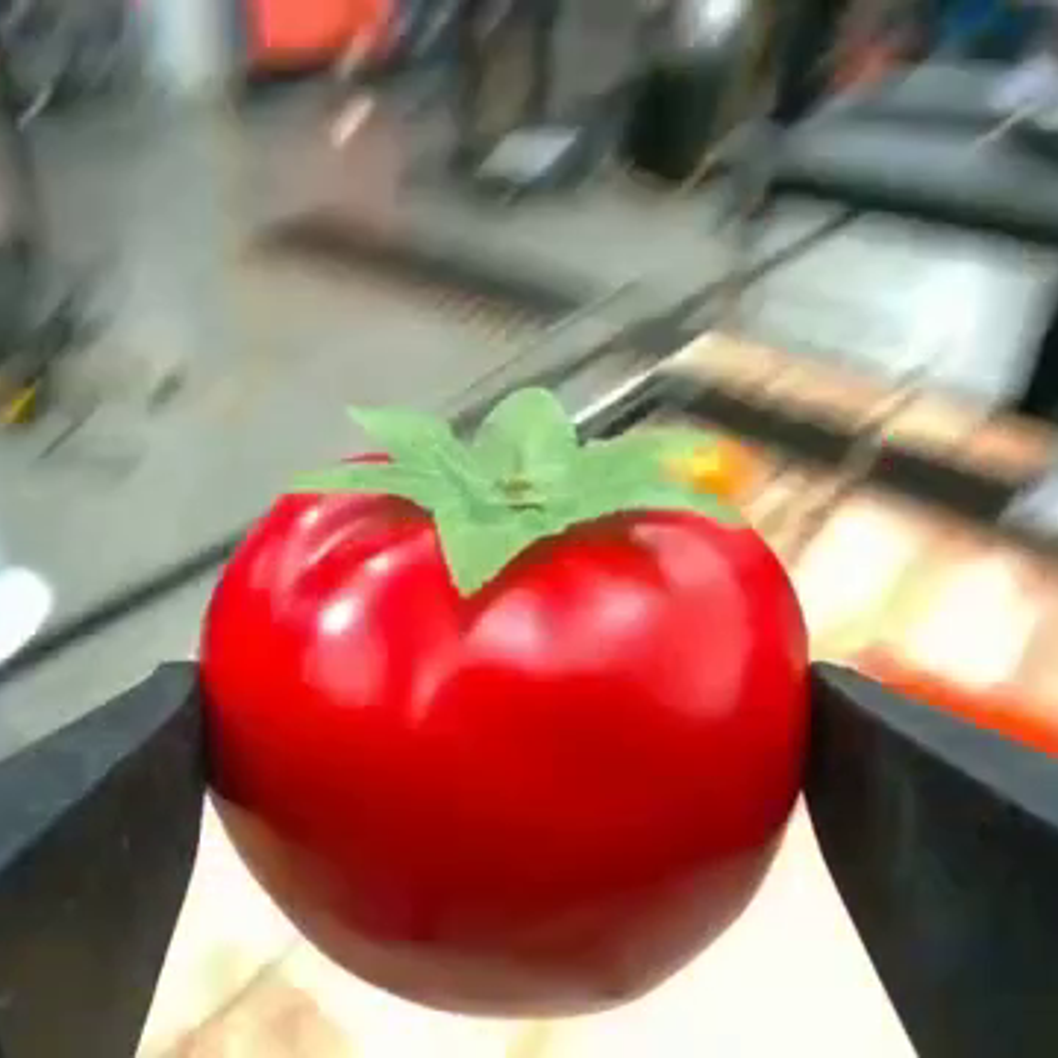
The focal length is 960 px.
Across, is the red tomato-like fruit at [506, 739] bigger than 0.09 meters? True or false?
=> false
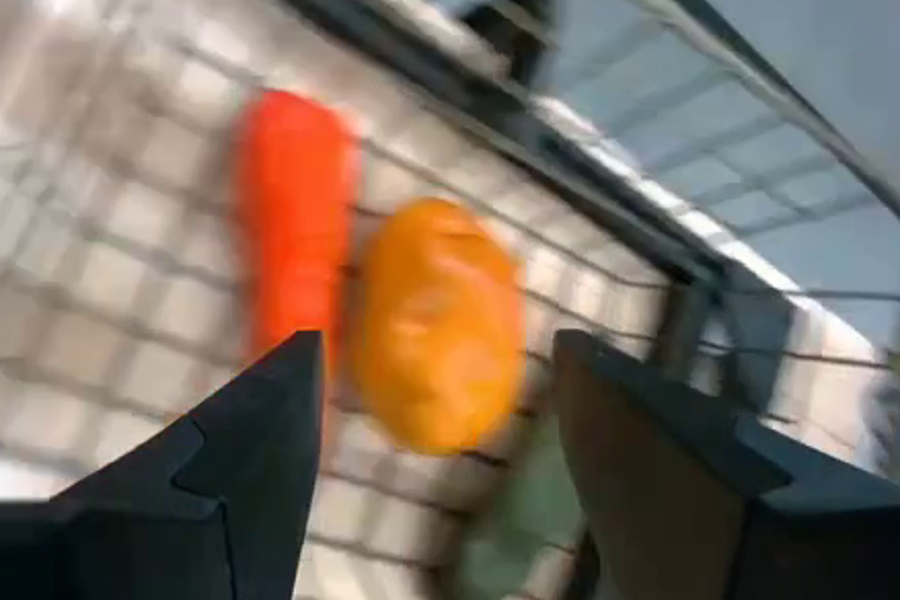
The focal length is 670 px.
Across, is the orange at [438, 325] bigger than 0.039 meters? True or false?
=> true
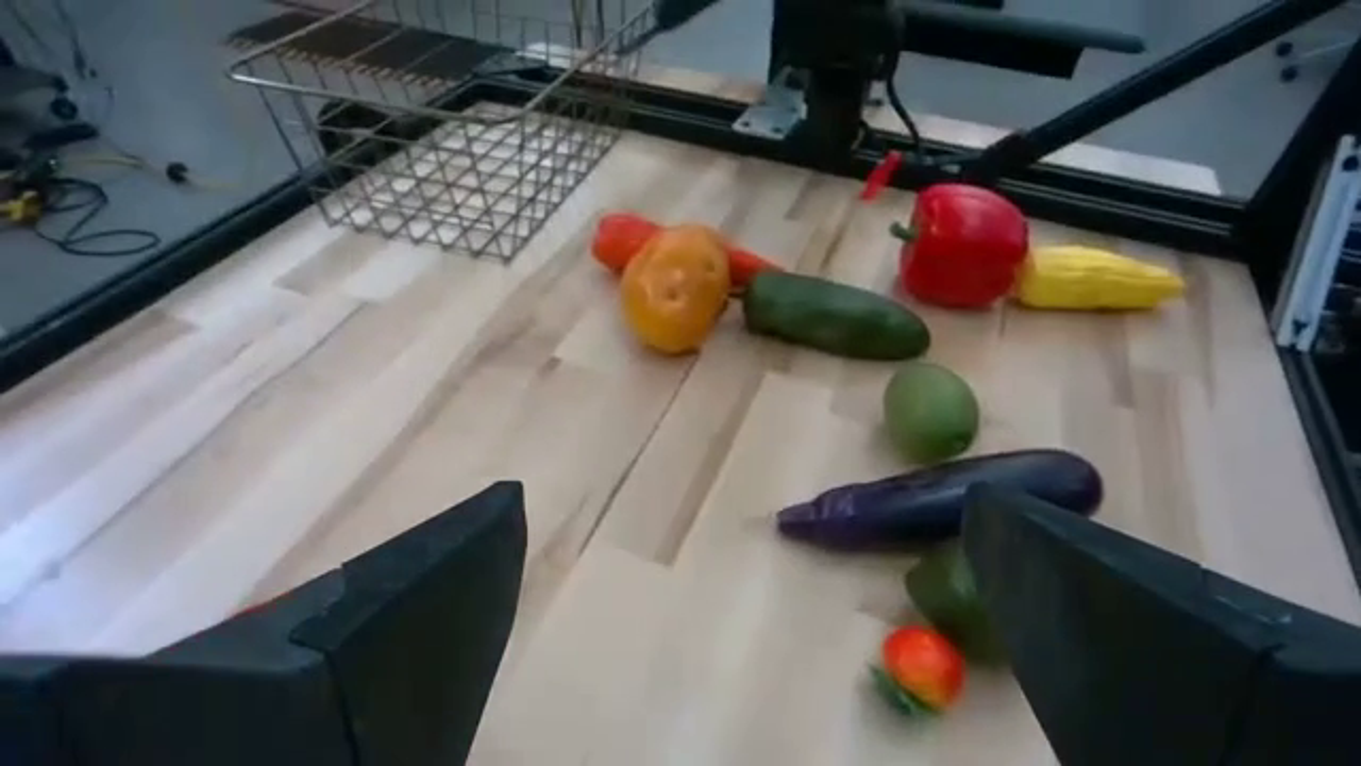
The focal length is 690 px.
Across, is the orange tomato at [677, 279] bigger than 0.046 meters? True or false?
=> true
